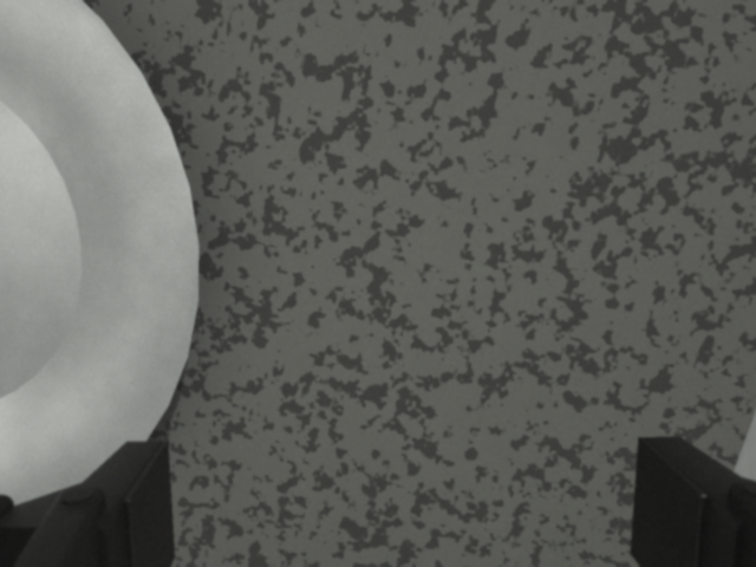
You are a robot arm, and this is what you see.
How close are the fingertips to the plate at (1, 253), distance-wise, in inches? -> 7.7 in, roughly.
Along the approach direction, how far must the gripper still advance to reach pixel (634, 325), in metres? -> Estimated 0.109 m.
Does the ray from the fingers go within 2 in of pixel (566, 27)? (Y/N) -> N
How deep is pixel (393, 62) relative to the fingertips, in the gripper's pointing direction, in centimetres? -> About 11.8 cm.
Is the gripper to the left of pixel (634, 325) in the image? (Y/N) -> Y
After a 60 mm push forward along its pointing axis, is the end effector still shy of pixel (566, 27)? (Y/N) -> Y
